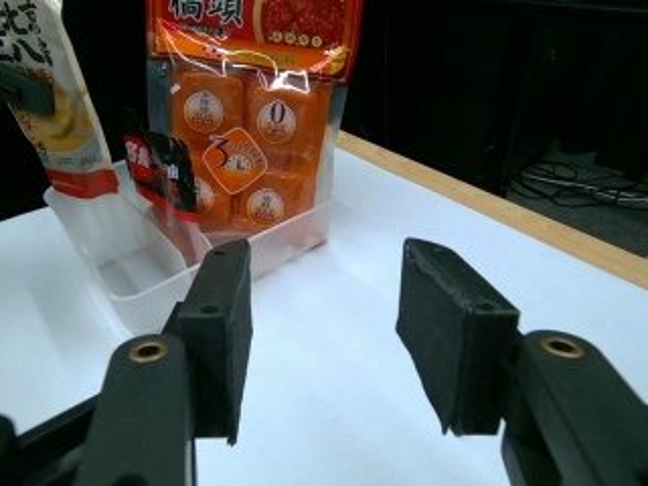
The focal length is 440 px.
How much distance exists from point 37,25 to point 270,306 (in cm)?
25.7

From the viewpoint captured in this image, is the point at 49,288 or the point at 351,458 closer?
the point at 351,458

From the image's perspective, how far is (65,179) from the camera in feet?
1.030

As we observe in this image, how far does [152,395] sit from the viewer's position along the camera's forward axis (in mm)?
57

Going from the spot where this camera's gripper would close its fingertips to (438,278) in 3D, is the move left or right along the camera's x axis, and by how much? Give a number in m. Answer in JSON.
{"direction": "right", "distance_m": 0.022}

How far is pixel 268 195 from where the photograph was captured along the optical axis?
416mm

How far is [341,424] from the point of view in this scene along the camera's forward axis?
0.288 metres

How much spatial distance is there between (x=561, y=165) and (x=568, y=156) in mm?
105

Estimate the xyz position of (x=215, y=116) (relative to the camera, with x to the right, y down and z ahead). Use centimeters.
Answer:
(-9.9, -11.6, 39.6)

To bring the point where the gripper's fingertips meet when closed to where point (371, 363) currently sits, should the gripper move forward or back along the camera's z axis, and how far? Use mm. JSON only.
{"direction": "forward", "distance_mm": 216}

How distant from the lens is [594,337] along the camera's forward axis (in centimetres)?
34.9

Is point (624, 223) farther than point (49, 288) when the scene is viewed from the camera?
Yes

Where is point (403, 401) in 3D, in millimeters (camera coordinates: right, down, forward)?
(54, 108, 303)

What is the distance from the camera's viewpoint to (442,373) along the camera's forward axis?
0.084 m

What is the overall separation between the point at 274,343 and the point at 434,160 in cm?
164.4

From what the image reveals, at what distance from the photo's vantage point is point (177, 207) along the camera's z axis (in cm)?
33.2

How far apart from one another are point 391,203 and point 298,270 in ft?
0.506

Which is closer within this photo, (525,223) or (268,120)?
(268,120)

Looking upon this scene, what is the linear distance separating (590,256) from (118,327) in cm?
44.3

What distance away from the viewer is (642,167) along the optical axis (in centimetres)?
191.6

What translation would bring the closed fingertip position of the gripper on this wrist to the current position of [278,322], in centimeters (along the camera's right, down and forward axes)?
(-3.8, 5.9, 24.9)

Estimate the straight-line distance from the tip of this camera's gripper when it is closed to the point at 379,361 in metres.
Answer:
0.235

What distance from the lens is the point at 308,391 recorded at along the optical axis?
309mm

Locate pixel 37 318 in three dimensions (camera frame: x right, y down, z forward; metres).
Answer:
(-0.250, 0.066, 0.363)

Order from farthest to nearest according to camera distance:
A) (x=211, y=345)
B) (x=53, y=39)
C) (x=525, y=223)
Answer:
1. (x=525, y=223)
2. (x=53, y=39)
3. (x=211, y=345)

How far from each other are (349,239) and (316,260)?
46 millimetres

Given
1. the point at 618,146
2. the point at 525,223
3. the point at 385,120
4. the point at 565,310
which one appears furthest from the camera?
the point at 618,146
